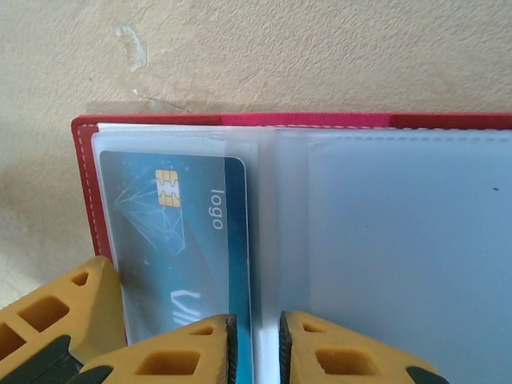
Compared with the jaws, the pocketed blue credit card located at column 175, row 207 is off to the left.
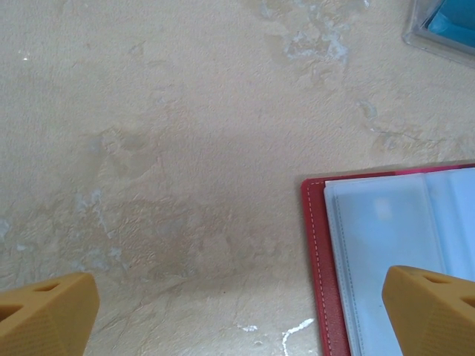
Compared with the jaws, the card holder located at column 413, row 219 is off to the right.
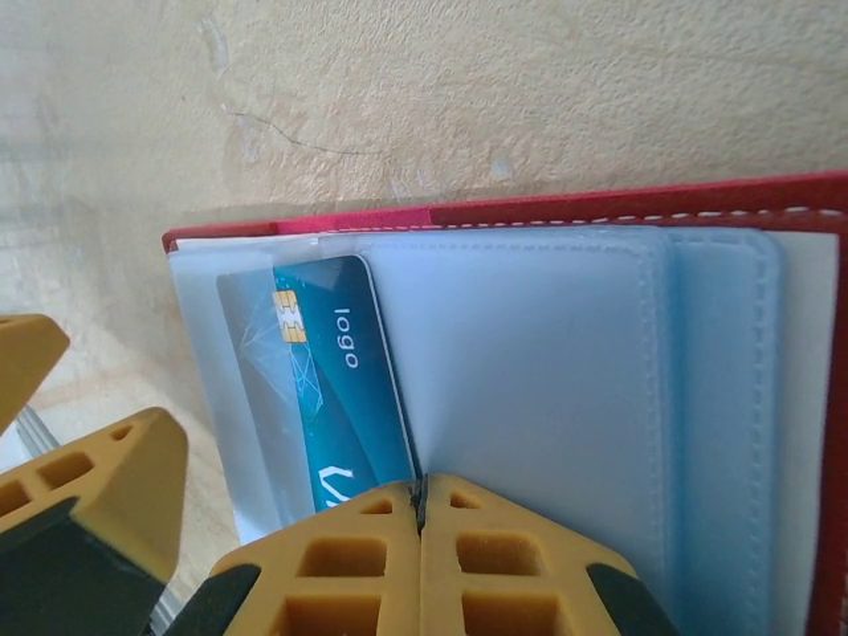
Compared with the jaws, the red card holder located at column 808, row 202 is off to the right.
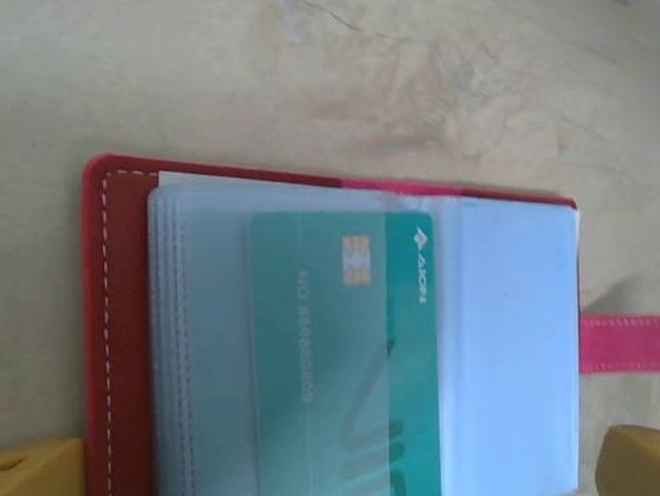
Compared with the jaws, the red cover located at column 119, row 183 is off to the left.
